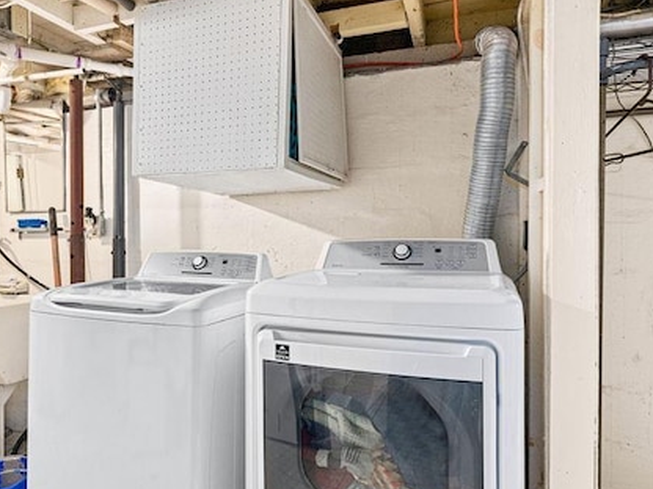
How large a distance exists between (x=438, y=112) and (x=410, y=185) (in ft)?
1.21

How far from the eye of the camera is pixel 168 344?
1519 mm

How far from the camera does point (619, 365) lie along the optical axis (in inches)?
96.3

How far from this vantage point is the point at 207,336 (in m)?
1.55

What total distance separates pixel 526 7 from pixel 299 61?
90cm

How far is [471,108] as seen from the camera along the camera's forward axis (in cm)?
244

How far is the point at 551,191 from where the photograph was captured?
1425 mm

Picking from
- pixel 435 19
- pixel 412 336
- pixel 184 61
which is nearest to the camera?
pixel 412 336

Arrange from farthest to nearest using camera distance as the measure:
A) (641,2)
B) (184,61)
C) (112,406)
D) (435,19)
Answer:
(435,19)
(641,2)
(184,61)
(112,406)

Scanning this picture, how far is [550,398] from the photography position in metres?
1.46

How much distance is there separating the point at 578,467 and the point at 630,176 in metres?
1.46

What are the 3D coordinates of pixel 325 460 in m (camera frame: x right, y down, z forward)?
(-0.01, 0.61, 1.51)

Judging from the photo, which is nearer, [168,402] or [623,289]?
[168,402]

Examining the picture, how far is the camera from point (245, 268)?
7.16 feet

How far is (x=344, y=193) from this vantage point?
8.50ft

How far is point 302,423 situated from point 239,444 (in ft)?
1.12

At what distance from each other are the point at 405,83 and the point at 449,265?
1016mm

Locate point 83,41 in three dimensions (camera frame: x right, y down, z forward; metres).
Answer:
(-1.39, -1.16, 2.73)

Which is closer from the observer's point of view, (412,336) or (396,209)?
(412,336)

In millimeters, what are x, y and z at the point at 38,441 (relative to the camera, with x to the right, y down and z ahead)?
(-975, 667, 1665)

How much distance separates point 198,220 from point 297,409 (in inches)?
61.8

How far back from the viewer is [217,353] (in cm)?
160
